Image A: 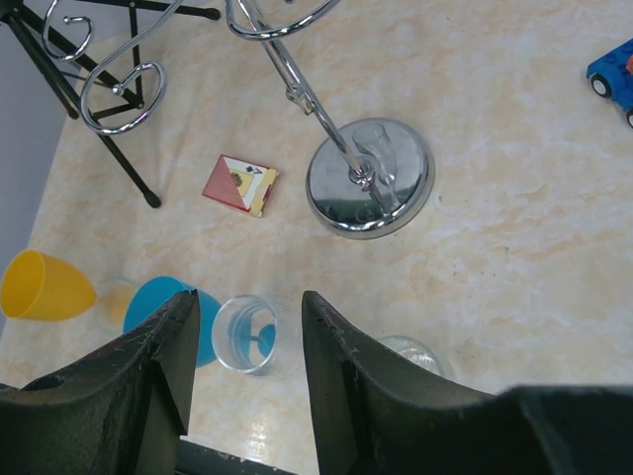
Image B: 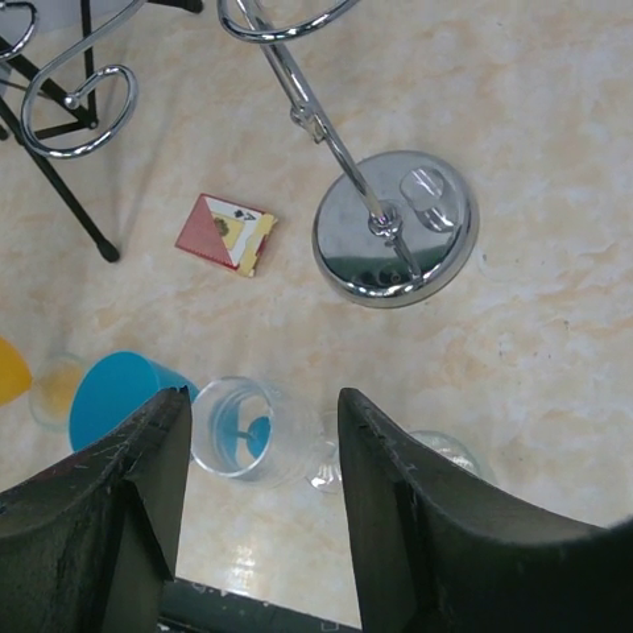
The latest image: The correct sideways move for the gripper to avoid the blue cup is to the right.
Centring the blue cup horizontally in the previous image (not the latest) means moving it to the right.
